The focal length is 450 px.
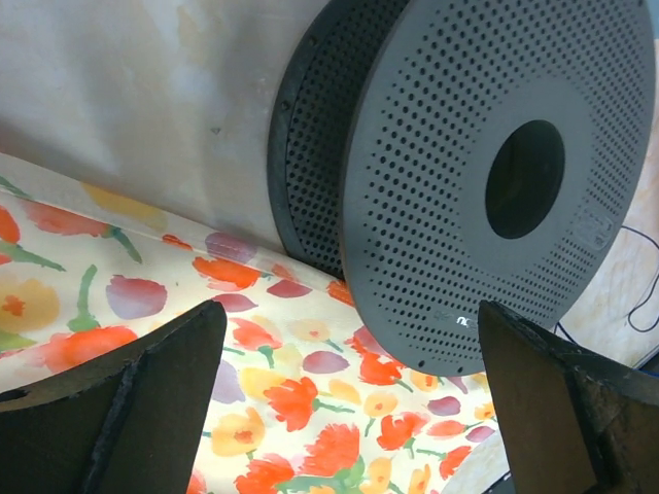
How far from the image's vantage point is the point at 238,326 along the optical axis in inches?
8.58

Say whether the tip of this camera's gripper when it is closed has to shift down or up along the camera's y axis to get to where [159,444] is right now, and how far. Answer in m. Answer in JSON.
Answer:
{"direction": "down", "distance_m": 0.023}

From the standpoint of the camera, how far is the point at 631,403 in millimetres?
64

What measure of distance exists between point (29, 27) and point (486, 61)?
15.5cm

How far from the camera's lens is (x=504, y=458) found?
42.1 cm

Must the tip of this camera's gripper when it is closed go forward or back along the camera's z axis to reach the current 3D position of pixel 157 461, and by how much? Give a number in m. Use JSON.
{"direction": "back", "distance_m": 0.052}

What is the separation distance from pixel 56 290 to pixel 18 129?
5.6 cm

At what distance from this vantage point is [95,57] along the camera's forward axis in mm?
158

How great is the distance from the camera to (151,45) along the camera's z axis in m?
0.165

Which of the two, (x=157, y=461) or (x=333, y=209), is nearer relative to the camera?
(x=157, y=461)

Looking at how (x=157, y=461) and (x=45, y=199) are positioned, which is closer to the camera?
(x=157, y=461)

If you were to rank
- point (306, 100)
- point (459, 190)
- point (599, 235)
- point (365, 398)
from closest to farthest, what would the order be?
point (459, 190) → point (306, 100) → point (599, 235) → point (365, 398)

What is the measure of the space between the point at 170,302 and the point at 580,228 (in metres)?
0.207

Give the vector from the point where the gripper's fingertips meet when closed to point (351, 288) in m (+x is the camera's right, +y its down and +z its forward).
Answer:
(0.001, -0.004, 0.015)

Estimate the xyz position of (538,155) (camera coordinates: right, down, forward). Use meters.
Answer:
(0.102, -0.045, 0.212)

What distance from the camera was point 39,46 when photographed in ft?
0.490

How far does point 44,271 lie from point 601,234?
0.873ft

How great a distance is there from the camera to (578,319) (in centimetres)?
40.6

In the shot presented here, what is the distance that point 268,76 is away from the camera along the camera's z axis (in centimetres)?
19.0

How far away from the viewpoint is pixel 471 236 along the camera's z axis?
188 millimetres

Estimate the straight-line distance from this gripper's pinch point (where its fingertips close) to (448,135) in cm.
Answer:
7.2

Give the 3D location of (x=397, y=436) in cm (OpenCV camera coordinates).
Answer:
(4.8, 13.2, 30.6)

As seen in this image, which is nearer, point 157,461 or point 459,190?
point 157,461

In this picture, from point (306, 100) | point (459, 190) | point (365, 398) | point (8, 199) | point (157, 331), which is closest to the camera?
point (157, 331)

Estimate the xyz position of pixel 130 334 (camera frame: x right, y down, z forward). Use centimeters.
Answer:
(-8.1, 3.6, 18.4)

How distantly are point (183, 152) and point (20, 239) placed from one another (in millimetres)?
66
